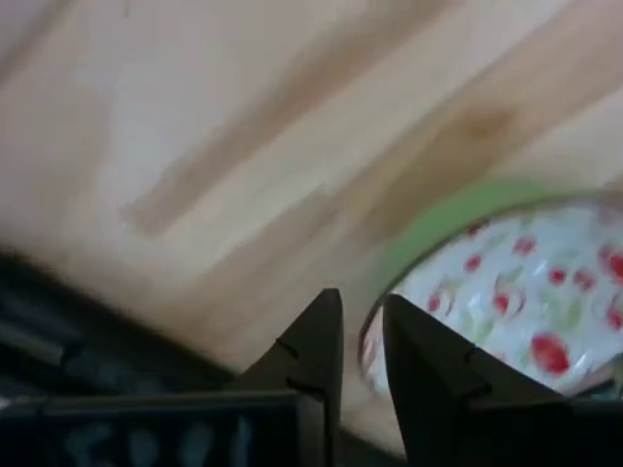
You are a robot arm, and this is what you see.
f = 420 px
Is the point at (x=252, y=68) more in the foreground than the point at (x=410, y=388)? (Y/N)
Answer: N
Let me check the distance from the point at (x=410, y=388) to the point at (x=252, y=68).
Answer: around 112 millimeters
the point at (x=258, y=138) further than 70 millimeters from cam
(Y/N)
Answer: Y
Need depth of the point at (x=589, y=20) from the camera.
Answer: around 147 millimeters
